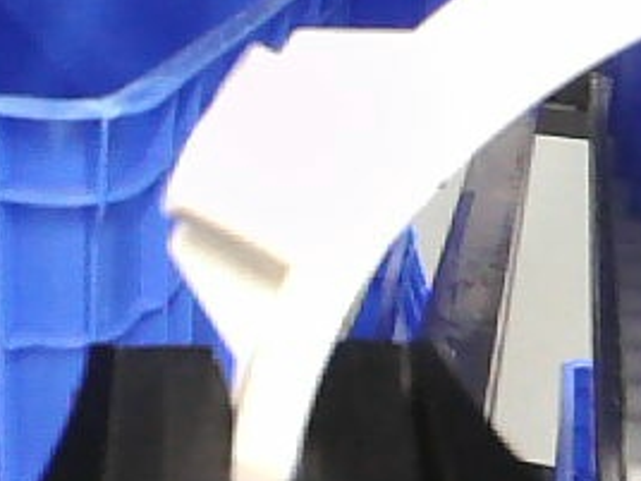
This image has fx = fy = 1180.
<question>Determine whether pixel (218, 427) is positioned at a distance of less than 1.5 in from the camera.</question>
<answer>No</answer>
<question>Compute the depth of pixel (333, 254) in camera coordinates. Roughly is fine.</question>
<answer>4 in</answer>
<question>how much further back is pixel (123, 250) compared to pixel (391, 151)
Roughly is fine.</question>
<answer>10 in</answer>
<question>Estimate how far from the lens pixel (273, 27) is. Roughly is fine.</question>
<answer>19 in</answer>
<question>what is distance of pixel (295, 168) to the camera
Roughly is fine.</question>
<answer>4 in</answer>
<question>How far back from the lens is pixel (455, 17)? Roughly is fine.</question>
<answer>4 in</answer>
